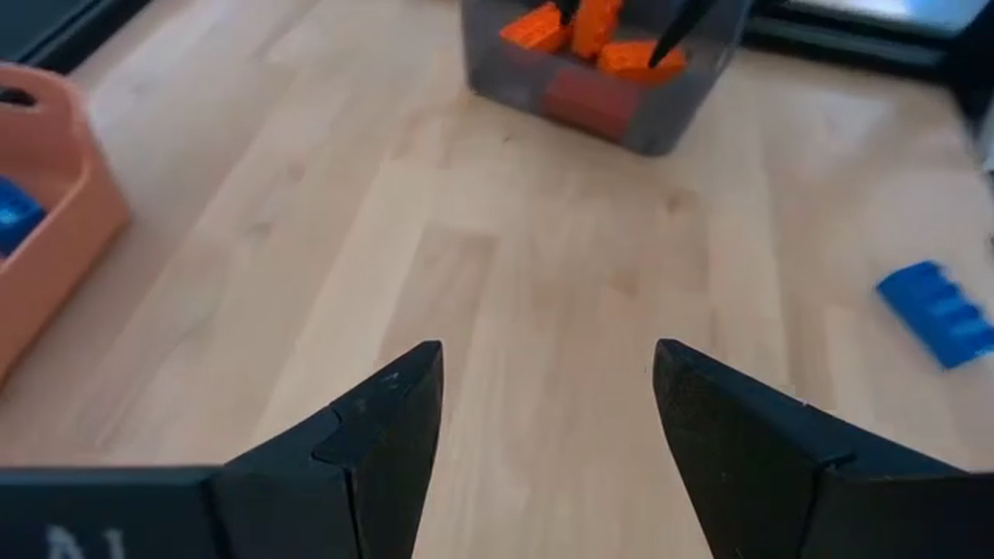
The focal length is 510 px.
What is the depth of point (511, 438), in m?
0.261
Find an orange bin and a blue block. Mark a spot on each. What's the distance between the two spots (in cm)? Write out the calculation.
Orange bin: at (53, 162), depth: about 30.3 cm
Blue block: at (926, 300), depth: about 30.8 cm
Difference across the image: about 54.3 cm
Depth difference = 30.8 - 30.3 = 0.5 cm
Total distance = sqrt(difference across the image^2 + depth difference^2) = sqrt(54.3^2 + 0.5^2) = 54.3 cm
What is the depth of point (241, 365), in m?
0.270
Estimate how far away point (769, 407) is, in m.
0.073
